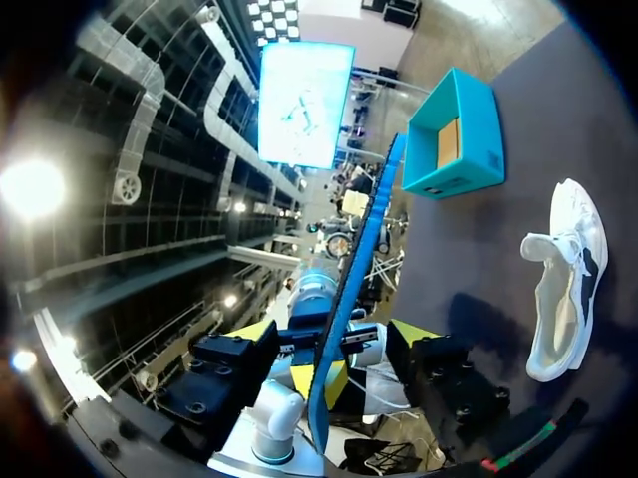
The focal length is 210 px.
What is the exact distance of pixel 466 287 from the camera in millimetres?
462

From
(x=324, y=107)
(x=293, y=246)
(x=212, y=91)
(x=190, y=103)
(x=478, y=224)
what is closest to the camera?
(x=478, y=224)

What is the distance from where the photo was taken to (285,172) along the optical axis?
6.610 m

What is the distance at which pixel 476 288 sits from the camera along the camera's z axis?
0.421 metres

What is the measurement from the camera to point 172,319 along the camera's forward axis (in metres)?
3.502

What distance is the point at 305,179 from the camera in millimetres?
6595

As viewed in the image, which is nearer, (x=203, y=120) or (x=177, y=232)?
(x=203, y=120)

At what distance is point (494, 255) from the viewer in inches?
14.66

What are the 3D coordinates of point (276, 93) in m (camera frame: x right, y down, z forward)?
(-0.410, -1.104, 1.195)

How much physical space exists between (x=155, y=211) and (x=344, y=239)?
3.679 meters

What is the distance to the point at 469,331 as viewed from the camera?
0.404m

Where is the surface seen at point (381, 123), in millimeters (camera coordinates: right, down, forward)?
(1279, -3209, 4811)

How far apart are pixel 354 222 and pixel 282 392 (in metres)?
3.049

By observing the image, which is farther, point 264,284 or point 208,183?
point 264,284

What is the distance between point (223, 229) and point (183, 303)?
7.687 ft

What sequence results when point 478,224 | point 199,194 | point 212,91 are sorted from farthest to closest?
point 199,194 > point 212,91 > point 478,224

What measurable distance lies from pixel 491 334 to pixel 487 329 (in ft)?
0.059

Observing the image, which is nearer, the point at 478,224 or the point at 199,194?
the point at 478,224

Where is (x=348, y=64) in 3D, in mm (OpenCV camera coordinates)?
(103, -1212, 1017)

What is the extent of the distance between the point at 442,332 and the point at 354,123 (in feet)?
22.035

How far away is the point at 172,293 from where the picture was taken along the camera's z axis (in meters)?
3.486

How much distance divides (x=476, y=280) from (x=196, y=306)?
562.9 cm

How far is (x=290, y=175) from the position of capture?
21.770ft
